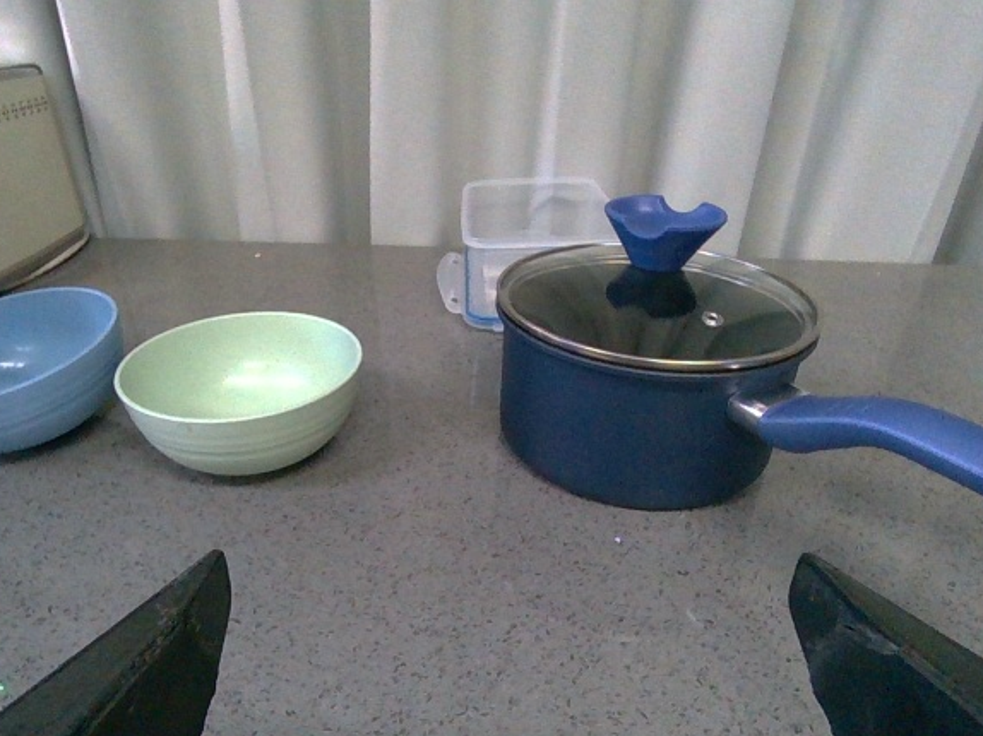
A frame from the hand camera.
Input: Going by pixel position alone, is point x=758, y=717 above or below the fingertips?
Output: below
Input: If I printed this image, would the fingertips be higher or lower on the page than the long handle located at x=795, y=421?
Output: lower
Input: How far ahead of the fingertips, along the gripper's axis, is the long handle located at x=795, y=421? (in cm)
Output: 17.3
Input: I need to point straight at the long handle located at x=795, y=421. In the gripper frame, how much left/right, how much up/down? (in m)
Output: right 0.142, down 0.076
